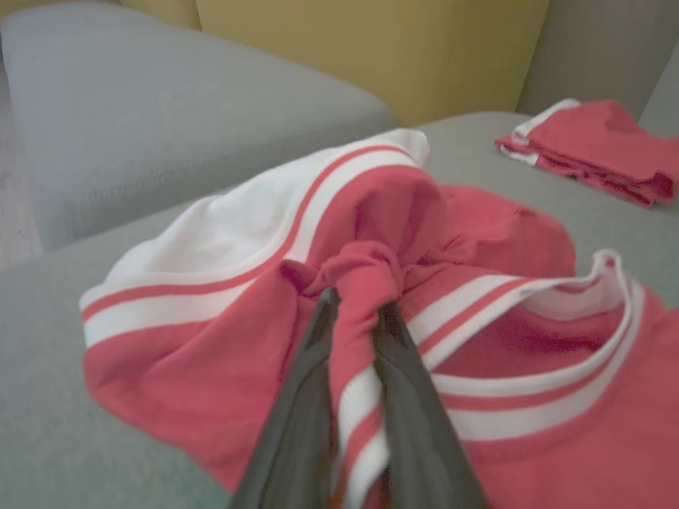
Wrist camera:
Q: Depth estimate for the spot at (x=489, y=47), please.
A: It's 60.0 centimetres away.
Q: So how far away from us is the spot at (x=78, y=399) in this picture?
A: Approximately 15.3 centimetres.
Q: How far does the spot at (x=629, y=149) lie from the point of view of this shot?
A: I'd say 29.7 centimetres.
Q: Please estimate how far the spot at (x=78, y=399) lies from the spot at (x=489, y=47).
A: That's roughly 72.6 centimetres.
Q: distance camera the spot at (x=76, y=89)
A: Depth: 59.7 centimetres.
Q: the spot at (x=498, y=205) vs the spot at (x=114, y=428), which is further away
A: The farther one is the spot at (x=498, y=205).
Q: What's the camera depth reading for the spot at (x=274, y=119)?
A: 51.8 centimetres, roughly.
